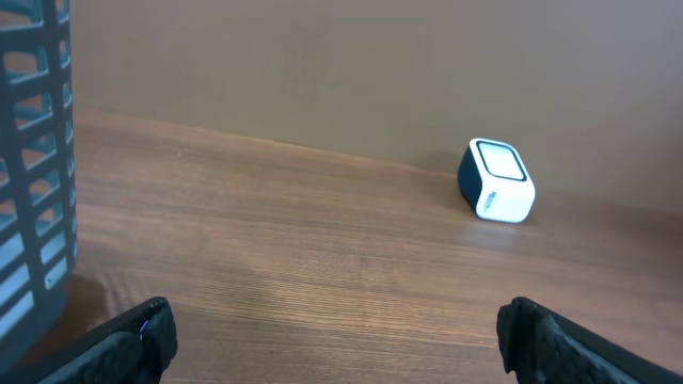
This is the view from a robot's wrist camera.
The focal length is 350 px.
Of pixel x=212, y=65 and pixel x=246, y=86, pixel x=246, y=86 is lower.
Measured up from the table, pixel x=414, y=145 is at 1.5 inches.
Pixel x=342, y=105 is 3.3 inches above the table.
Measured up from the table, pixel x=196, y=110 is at 1.1 inches.
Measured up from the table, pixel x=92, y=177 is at 0.0 inches.
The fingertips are 6.8 inches off the table.
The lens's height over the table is 9.8 inches.
